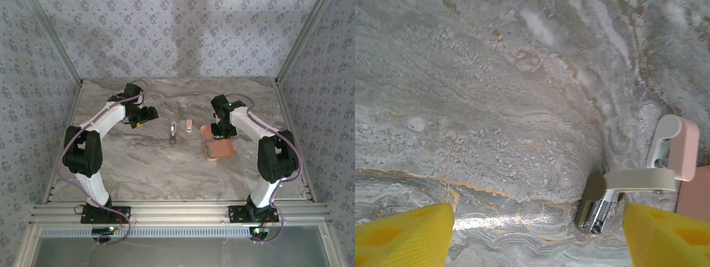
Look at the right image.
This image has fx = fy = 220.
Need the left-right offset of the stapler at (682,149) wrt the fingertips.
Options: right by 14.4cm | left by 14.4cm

right by 14.4cm

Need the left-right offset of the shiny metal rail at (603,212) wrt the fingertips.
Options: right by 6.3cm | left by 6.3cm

right by 6.3cm

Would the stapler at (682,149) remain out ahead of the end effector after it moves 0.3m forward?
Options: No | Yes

No

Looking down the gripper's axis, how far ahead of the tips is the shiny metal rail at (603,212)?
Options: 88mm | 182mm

88mm

